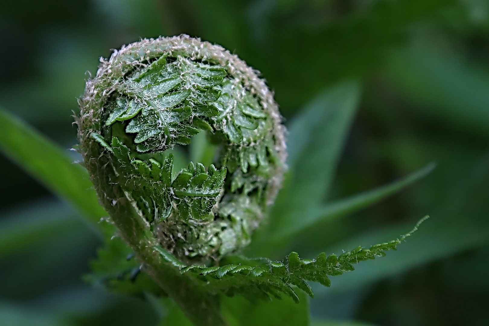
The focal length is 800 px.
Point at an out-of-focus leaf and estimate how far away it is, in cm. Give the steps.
Position in the image: (315, 153)
Edges: (282, 231), (344, 82)
Apparent size = sqrt((344 - 282)**2 + (231 - 82)**2) = 161 px
Real size ~ 4.4 cm
Depth = focal length * real size / apparent size = 800 * 4.4 / 161 = 21.9 cm
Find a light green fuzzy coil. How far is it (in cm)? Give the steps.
Position in the image: (171, 117)
Edges: (124, 47), (245, 244)
Apparent size = sqrt((245 - 124)**2 + (244 - 47)**2) = 231 px
Real size ~ 4.1 cm
Depth = focal length * real size / apparent size = 800 * 4.1 / 231 = 14.2 cm
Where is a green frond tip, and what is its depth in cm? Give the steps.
Position in the image: (279, 272)
Edges: (180, 272), (426, 217)
Apparent size = sqrt((426 - 180)**2 + (272 - 217)**2) = 252 px
Real size ~ 4.3 cm
Depth = focal length * real size / apparent size = 800 * 4.3 / 252 = 13.7 cm
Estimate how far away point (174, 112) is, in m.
0.141
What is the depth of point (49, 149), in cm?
19.3
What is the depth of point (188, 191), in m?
0.141
